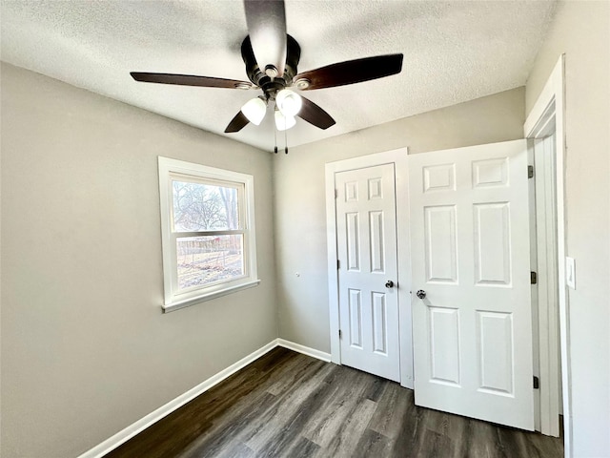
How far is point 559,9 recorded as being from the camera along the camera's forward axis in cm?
99

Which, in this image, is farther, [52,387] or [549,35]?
[52,387]

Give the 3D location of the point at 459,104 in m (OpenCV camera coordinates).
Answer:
(1.22, -0.98, 1.86)

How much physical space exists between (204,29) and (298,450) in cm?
243

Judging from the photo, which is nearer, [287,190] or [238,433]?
[238,433]

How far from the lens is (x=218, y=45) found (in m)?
1.19

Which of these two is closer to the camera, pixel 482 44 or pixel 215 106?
pixel 482 44

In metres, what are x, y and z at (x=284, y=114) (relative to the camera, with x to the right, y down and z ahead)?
(-0.10, -0.57, 1.16)

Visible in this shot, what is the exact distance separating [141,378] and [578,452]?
7.96 feet

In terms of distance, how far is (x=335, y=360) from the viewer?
2484 mm

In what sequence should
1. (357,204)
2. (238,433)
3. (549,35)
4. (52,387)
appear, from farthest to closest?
(357,204)
(238,433)
(52,387)
(549,35)

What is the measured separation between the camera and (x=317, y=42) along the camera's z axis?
121 cm

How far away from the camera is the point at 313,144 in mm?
2598

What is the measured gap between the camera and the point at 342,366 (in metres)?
2.43

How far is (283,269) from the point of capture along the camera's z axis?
114 inches

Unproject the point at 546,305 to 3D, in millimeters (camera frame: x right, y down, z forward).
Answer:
(1566, 497, 1524)

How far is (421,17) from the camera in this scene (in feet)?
3.53

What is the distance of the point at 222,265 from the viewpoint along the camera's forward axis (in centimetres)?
244

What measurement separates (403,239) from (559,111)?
48.8 inches

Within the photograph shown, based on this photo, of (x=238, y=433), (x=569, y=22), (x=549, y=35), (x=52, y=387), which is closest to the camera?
(x=569, y=22)

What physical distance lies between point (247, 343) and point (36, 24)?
8.82 feet

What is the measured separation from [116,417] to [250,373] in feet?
3.50

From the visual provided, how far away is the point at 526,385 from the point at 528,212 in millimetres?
1152
